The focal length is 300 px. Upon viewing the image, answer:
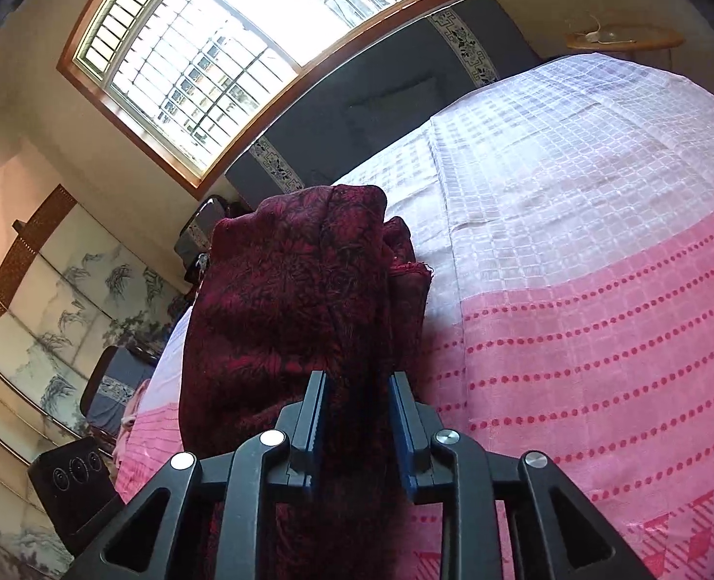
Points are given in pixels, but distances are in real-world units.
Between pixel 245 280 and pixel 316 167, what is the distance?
1.207 meters

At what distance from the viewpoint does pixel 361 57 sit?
0.924 meters

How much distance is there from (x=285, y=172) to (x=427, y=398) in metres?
1.362

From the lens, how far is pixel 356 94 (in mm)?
1023

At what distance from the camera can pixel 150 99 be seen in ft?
4.349

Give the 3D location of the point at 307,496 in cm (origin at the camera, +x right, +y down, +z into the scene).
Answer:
(-1.3, 5.3, 6.3)

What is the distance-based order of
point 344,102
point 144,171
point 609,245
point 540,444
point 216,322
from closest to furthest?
1. point 540,444
2. point 609,245
3. point 216,322
4. point 344,102
5. point 144,171

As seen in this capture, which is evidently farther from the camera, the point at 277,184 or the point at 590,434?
the point at 277,184

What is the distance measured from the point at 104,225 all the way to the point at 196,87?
1.184 meters

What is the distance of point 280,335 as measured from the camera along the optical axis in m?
0.161

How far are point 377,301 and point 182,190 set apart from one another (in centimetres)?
192.5

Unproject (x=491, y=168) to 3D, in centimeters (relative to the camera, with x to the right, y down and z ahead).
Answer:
(13.2, -12.1, 26.0)

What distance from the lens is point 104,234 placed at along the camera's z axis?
159.1 cm

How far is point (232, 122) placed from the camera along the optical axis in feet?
4.937

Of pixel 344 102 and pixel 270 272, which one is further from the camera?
pixel 344 102

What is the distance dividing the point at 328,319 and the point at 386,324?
0.031m

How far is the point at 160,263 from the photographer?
1887 mm

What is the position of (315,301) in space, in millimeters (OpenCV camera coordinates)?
(-22, 6, 158)

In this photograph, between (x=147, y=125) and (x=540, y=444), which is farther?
(x=147, y=125)

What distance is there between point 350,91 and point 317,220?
3.686ft

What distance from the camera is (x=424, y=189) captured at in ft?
1.055

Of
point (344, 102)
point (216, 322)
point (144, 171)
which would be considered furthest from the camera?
point (144, 171)

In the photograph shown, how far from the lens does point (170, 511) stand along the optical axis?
4.4cm
